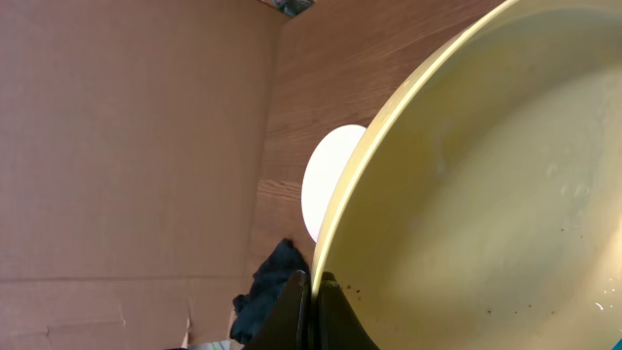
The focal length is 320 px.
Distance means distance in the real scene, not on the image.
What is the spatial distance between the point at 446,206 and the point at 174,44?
663 millimetres

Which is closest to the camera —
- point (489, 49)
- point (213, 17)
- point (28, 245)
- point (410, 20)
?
point (489, 49)

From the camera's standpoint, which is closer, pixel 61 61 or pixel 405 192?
pixel 405 192

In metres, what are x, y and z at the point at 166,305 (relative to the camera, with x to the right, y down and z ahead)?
(-0.301, 0.267, 0.647)

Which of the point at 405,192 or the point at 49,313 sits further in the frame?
the point at 49,313

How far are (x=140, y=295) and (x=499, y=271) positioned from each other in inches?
26.18

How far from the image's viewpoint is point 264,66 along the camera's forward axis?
0.737 metres

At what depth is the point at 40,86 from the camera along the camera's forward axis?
520 millimetres

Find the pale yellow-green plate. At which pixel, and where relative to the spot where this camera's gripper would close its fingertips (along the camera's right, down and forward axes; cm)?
[486, 194], offset (7.2, -2.6, 3.3)

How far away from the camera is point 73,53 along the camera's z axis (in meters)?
0.541

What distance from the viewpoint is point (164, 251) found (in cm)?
64.0

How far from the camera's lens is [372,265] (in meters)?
0.115

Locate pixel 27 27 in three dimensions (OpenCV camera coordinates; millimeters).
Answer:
(-462, -241, 508)

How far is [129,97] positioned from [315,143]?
1.185 feet

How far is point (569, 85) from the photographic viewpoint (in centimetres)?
11.9

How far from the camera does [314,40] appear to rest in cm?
63.2

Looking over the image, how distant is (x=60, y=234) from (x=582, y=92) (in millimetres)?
704

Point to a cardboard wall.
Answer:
[127, 146]

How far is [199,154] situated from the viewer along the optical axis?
2.189 feet
